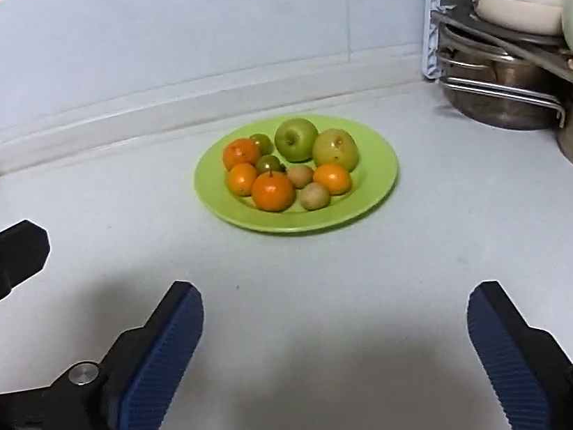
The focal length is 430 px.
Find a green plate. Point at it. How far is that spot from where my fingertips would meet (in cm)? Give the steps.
Where the fingertips would meet: pixel (338, 286), depth ≈ 12.9 cm
Green plate: pixel (377, 171), depth ≈ 45.4 cm
Forward = object depth − fingertip depth = 45.4 − 12.9 = 32.5 cm
Right of the fingertips ≈ 4.3 cm
Down from the fingertips ≈ -3.3 cm
Distance = √(forward² + right² + down²) = √(32.5² + 4.3² + (-3.3)²) = 32.9 cm
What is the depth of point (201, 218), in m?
0.42
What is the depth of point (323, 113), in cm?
60.2
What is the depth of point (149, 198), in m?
0.45
